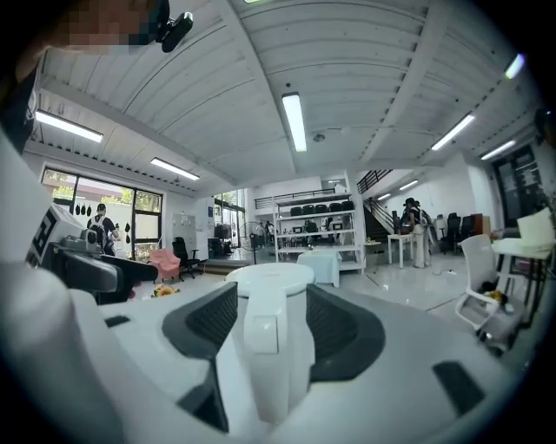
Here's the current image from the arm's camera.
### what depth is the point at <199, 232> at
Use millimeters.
4283 mm

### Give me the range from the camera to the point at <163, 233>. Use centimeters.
337.7 cm

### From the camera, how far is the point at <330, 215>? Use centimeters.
290.4 cm

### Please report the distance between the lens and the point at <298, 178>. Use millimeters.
3502 mm

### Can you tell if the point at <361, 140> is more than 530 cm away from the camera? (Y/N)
N

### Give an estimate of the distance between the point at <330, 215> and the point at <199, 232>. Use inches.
165.1 in

